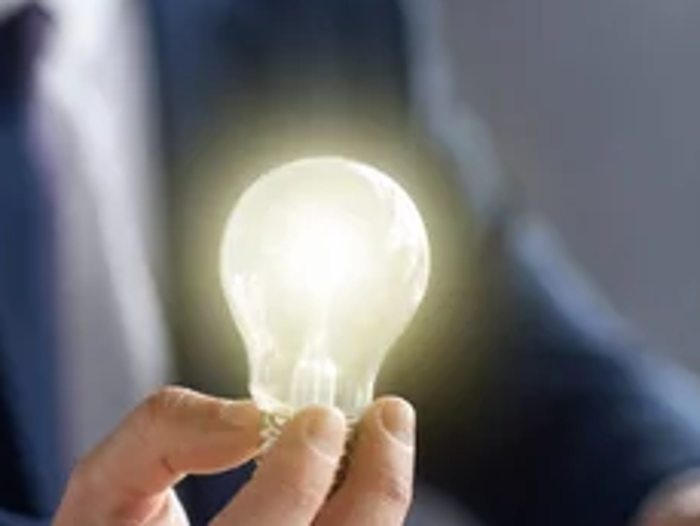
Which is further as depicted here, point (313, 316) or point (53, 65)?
point (53, 65)

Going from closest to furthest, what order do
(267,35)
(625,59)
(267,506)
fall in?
1. (267,506)
2. (267,35)
3. (625,59)

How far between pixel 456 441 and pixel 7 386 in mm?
282

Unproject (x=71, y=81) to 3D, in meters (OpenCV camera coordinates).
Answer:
(-0.15, -0.10, 1.13)

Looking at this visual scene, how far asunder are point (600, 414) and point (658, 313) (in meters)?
0.67

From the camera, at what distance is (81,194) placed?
43.7 inches

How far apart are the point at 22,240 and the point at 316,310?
587 mm

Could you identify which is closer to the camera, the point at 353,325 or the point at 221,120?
the point at 353,325

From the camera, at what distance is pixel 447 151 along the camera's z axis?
4.24ft

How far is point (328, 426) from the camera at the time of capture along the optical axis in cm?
43

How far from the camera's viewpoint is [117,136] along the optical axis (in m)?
1.15

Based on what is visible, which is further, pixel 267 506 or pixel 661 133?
pixel 661 133

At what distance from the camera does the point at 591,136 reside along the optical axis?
1.70 metres

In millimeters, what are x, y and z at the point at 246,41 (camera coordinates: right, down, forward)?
(-61, -129, 1216)

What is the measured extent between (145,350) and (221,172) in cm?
11

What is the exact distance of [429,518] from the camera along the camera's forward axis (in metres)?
1.53

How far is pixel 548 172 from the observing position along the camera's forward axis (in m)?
1.71

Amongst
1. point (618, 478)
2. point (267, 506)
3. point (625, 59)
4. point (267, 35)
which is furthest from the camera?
point (625, 59)

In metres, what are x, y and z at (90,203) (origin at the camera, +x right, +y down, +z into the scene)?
(-0.14, -0.03, 1.11)

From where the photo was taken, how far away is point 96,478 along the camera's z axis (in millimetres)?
454

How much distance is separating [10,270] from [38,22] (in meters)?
0.14

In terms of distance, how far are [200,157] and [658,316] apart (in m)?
0.69

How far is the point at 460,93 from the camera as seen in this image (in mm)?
1690
